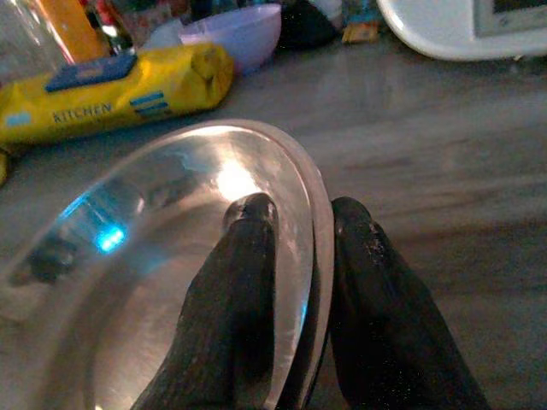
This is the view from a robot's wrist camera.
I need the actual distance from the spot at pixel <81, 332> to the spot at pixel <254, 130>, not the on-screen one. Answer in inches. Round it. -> 5 inches
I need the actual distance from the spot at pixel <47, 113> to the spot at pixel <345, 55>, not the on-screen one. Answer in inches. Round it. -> 13 inches
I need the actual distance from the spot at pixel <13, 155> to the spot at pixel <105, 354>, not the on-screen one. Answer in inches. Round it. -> 12 inches
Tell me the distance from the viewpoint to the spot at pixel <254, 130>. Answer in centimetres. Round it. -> 14 centimetres
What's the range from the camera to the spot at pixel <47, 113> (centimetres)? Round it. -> 32 centimetres
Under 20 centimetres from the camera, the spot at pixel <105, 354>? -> Yes
